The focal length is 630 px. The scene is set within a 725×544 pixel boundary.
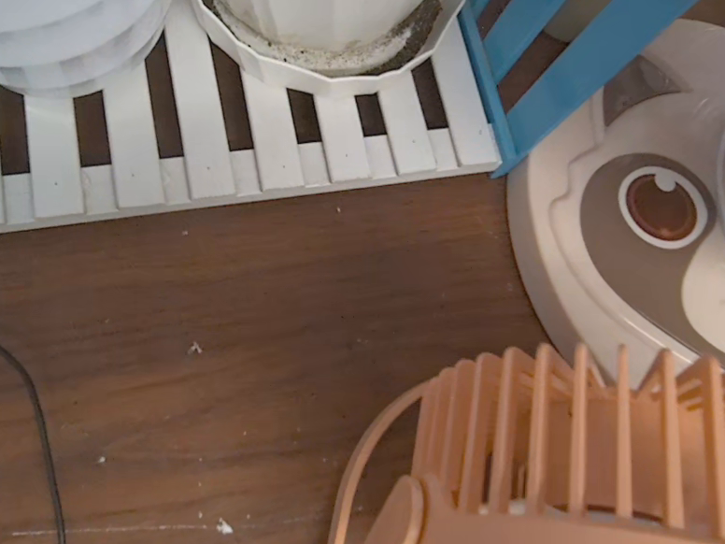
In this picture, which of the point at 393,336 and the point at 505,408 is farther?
the point at 393,336

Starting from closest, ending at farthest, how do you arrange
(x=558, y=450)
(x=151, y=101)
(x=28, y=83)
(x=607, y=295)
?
(x=558, y=450), (x=28, y=83), (x=151, y=101), (x=607, y=295)

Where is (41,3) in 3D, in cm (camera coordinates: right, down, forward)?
(-9.1, -7.1, 16.1)

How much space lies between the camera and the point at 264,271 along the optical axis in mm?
258

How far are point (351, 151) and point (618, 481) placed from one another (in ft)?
0.499

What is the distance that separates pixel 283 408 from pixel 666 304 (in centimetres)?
16.5

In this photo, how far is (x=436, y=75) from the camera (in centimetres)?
27.9

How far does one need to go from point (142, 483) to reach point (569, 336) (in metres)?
0.181

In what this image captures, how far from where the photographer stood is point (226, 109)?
0.839ft

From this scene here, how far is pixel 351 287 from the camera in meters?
0.268

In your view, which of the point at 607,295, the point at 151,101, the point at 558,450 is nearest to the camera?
the point at 558,450

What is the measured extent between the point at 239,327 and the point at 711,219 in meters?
0.209

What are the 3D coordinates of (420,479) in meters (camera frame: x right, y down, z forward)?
(0.014, 0.054, 0.186)

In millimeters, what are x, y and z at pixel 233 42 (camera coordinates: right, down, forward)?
(-52, -85, 239)

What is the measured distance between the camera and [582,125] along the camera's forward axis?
294mm

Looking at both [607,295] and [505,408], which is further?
[607,295]

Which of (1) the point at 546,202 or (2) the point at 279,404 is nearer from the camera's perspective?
(2) the point at 279,404

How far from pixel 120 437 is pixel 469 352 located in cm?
14.5

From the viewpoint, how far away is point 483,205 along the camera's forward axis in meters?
0.295

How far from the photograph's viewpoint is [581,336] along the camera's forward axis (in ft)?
0.909

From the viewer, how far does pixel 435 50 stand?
0.281 m

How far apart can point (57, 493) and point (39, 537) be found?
0.016 m

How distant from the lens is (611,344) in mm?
278
